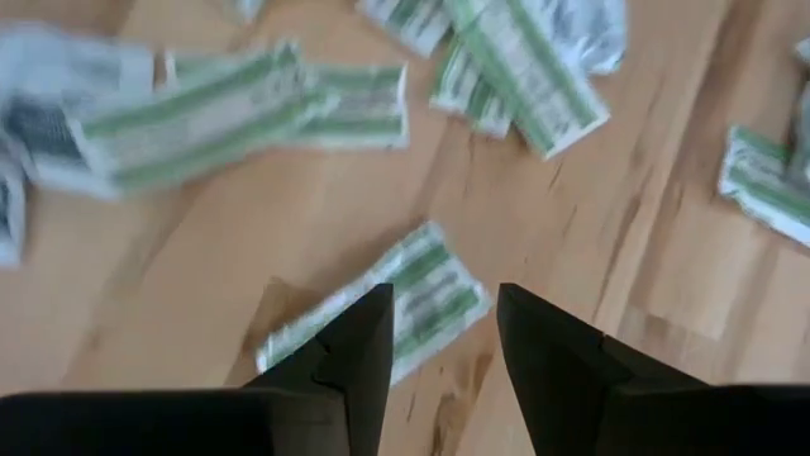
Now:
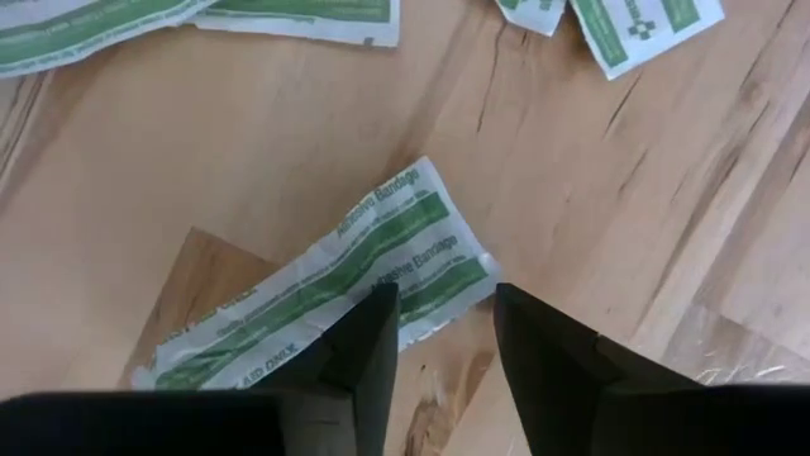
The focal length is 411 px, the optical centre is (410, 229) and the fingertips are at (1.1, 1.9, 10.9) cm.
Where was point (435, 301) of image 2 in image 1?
[447, 319]
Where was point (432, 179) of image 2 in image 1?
[437, 233]
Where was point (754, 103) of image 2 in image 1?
[642, 167]
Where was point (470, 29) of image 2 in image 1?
[451, 137]
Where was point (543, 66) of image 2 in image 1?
[501, 155]
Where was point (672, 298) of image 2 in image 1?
[613, 302]
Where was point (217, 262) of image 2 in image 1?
[290, 296]
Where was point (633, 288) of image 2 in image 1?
[584, 297]
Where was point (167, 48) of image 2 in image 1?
[259, 160]
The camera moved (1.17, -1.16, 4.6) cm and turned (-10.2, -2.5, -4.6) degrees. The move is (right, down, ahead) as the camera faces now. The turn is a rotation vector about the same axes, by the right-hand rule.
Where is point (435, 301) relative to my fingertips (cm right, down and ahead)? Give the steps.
In image 1: (447, 319)
Lens distortion: small
With the camera's turn undone = (447, 319) rotated by (10.2, 2.5, 4.6) degrees = (460, 248)
Disparity in y = 248 - 301 = -53 px
Pixels from centre = 248 - 229 = 19 px
Depth = (focal length × move down - pixels from centre × move ahead) / disparity = (411 × (-1.16) - 19 × 4.6) / (-53) = (-476.76 - 87.4) / (-53) = -564.16 / (-53) = 10.6 cm
Right of the camera = (x - centre x) × depth / focal length = (435 - 410) × 10.6 / 411 = 0.6 cm
Down from the camera = (y - centre y) × depth / focal length = (301 - 229) × 10.6 / 411 = 1.9 cm
Offset = (right, down, depth) - fingertips = (0.6, 1.9, 10.6) - (1.1, 1.9, 10.9) = (-0.5, 0.0, -0.3) cm
Between the fingers? yes
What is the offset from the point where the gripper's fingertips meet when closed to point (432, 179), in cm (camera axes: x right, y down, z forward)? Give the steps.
In image 1: (437, 233)
Lens distortion: small
With the camera's turn undone = (437, 233) rotated by (10.2, 2.5, 4.6) degrees = (458, 162)
Disparity in x = 458 - 432 = 26 px
Pixels from centre = 458 - 410 = 48 px
Depth = (focal length × move right - pixels from centre × move ahead) / disparity = (411 × 1.17 - 48 × 4.6) / 26 = (480.87 - 220.8) / 26 = 260.07 / 26 = 10.0 cm
Right of the camera = (x - centre x) × depth / focal length = (432 - 410) × 10.0 / 411 = 0.5 cm
Down from the camera = (y - centre y) × depth / focal length = (179 - 229) × 10.0 / 411 = -1.2 cm
Offset = (right, down, depth) - fingertips = (0.5, -1.2, 10.0) - (1.1, 1.9, 10.9) = (-0.6, -3.1, -0.9) cm
Between the fingers? no
